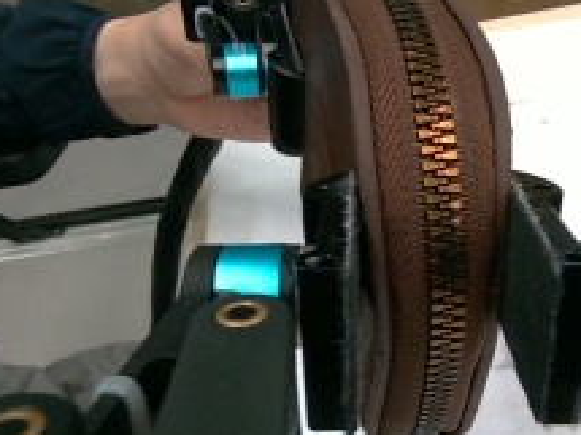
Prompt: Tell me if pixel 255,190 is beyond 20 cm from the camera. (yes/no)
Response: Yes.

